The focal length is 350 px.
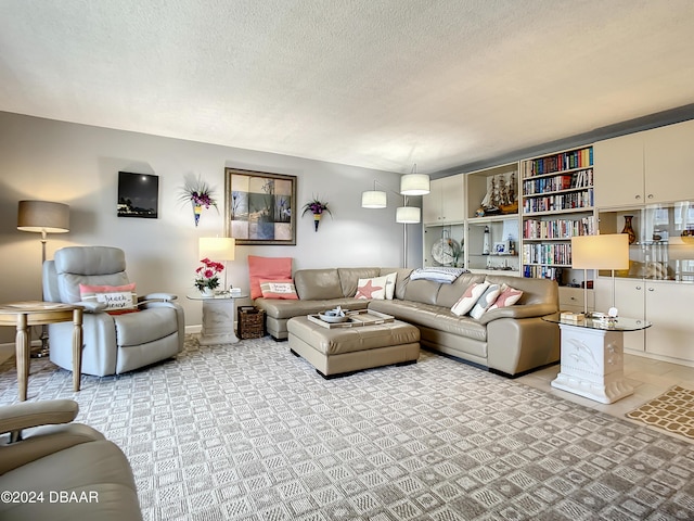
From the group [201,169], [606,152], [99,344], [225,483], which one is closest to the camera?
[225,483]

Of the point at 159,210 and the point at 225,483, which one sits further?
the point at 159,210

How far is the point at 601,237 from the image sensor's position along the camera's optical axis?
278cm

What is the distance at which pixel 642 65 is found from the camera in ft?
8.92

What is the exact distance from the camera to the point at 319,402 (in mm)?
2584

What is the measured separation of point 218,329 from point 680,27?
4.77 m

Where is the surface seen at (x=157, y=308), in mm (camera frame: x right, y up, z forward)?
(-1874, -478, 3508)

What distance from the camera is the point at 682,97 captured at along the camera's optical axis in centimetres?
328

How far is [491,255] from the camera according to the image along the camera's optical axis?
567 cm

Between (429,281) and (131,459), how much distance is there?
3.74 meters

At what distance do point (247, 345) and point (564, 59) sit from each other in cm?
402

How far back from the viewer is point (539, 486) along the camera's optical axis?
165 centimetres

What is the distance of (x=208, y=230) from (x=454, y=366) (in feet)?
11.7

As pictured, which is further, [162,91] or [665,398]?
[162,91]

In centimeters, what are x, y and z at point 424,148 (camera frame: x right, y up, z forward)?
(107, 154, 488)

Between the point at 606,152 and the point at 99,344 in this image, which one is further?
the point at 606,152

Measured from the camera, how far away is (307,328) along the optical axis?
336cm

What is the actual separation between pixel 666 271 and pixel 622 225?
0.67 meters

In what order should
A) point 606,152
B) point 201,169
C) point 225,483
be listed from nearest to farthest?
point 225,483 → point 606,152 → point 201,169

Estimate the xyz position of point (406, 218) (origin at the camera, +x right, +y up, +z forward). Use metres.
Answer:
(0.91, 0.64, 5.43)

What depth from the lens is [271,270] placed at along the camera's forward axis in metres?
5.10

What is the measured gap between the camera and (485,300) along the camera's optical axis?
3.62 metres

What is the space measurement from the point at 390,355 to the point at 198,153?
365cm
